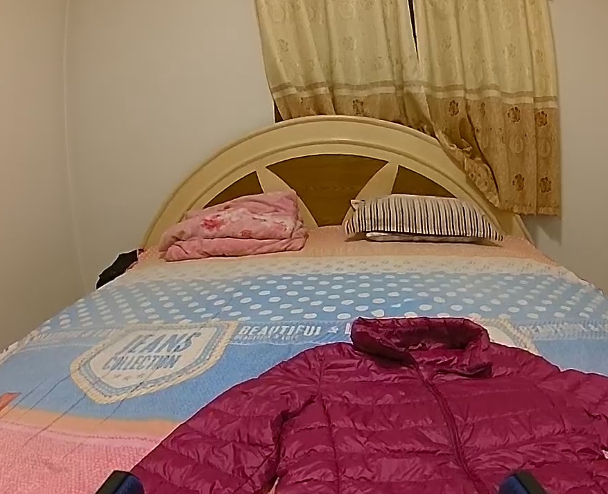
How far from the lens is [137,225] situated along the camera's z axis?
217.7 centimetres

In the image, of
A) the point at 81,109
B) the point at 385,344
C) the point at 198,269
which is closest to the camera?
the point at 385,344

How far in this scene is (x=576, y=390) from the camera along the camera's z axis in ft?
1.726

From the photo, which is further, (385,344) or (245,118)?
(245,118)

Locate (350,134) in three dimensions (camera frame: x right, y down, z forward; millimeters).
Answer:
(211, -535, 1960)

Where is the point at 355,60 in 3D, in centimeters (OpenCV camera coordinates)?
(23.3, -91.9, 192.7)

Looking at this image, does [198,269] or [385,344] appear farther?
[198,269]

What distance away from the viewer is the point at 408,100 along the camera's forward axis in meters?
1.895

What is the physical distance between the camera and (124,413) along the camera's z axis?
570 mm

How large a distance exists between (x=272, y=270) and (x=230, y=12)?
1.470 metres

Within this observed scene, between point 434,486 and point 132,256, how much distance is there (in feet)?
6.609

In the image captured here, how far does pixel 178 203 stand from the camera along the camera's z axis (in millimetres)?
2110

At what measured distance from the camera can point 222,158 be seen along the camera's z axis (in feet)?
6.717

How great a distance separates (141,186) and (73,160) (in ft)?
1.556

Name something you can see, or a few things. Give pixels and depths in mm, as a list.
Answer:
- headboard (315, 151): 1993 mm
- folded pink blanket (239, 224): 1658 mm
- striped pillow (419, 219): 1691 mm

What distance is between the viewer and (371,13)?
1.846m

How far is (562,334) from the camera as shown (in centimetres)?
76.4

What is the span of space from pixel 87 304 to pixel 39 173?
119.5cm
